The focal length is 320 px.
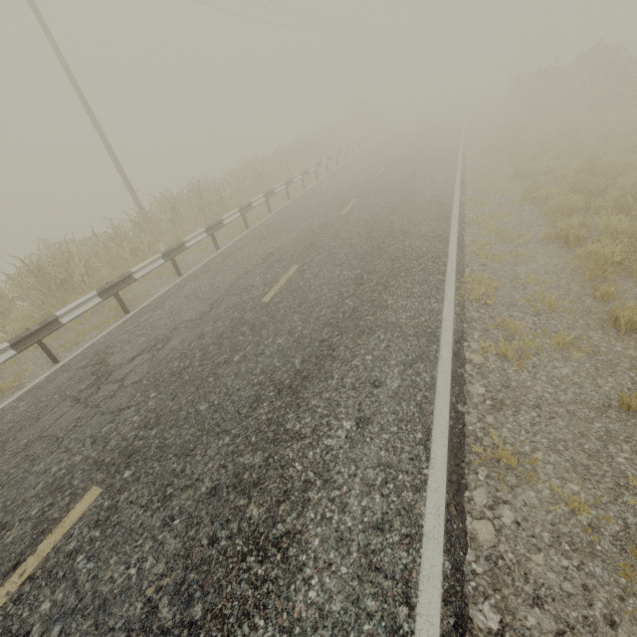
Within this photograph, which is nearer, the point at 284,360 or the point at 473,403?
the point at 473,403

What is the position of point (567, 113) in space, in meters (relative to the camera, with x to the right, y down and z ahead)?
(15.51, -12.72, 19.81)

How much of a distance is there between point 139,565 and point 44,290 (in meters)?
8.25

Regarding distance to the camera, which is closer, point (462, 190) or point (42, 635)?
point (42, 635)

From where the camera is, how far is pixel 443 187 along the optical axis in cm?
1176

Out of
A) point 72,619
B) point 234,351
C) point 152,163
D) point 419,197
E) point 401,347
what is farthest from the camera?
point 152,163

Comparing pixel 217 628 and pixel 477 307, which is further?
pixel 477 307

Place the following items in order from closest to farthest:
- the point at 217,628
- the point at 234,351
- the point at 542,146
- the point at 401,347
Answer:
the point at 217,628 < the point at 401,347 < the point at 234,351 < the point at 542,146

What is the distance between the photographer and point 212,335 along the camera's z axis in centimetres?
602

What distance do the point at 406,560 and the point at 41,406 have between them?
19.8 feet

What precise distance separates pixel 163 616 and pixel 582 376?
16.8ft

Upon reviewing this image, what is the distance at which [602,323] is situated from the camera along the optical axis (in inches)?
186

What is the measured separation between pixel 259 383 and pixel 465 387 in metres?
2.84

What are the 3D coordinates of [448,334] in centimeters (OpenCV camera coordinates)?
(202, 25, 495)

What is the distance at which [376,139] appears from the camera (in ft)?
101

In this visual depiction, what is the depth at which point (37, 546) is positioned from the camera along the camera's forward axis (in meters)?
3.25

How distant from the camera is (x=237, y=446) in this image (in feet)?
12.6

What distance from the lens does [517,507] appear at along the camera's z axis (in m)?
2.98

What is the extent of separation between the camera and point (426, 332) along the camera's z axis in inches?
199

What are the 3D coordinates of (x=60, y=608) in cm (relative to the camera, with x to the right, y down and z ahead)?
(-224, 251, 276)

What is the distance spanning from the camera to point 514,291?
19.2ft
